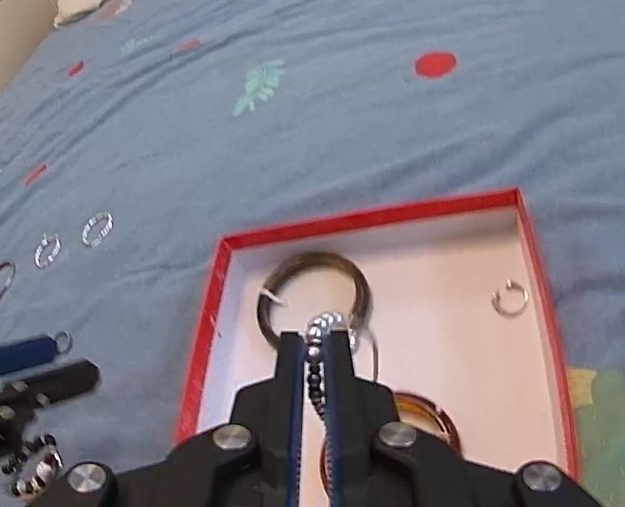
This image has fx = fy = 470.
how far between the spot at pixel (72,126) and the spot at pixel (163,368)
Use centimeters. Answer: 49.7cm.
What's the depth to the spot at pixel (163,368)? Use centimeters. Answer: 31.2cm.
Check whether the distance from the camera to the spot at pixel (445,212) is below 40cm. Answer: Yes.
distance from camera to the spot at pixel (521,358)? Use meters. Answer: 0.238m.
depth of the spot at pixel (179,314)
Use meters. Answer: 0.337m.
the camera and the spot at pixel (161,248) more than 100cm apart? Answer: No.
